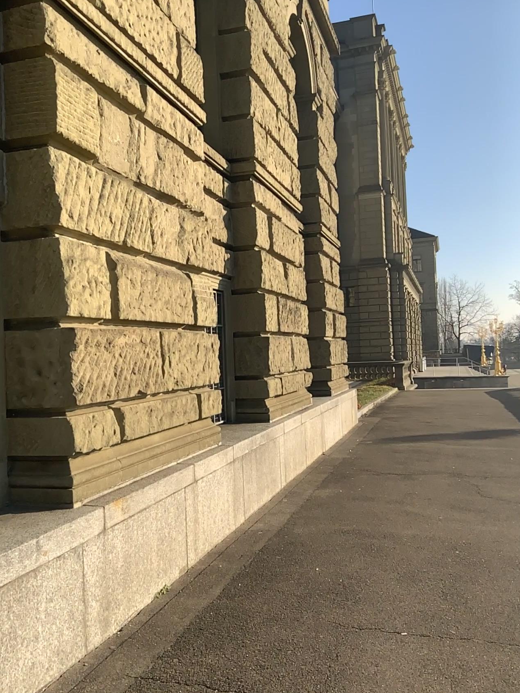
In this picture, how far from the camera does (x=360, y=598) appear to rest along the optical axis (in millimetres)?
4034

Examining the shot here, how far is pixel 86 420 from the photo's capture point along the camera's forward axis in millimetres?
3768

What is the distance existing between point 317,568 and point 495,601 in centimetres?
118

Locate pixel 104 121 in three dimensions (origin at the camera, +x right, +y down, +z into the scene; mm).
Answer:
(-1022, -1482, 4286)

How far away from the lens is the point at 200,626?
145 inches

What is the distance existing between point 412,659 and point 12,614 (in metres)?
1.92

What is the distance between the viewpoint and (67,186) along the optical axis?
3.77 meters

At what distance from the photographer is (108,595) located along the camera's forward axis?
11.8 feet

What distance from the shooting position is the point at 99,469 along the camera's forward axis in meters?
3.88

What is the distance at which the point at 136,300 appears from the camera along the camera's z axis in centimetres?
434

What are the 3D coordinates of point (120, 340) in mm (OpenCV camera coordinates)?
(-881, -39, 4126)

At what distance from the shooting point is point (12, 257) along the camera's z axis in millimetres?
3646

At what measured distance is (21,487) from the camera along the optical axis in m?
3.68

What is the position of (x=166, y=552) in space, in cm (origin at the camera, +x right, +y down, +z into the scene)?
(-60, 132, 423)

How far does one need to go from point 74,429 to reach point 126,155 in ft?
6.43

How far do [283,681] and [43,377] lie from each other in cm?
201
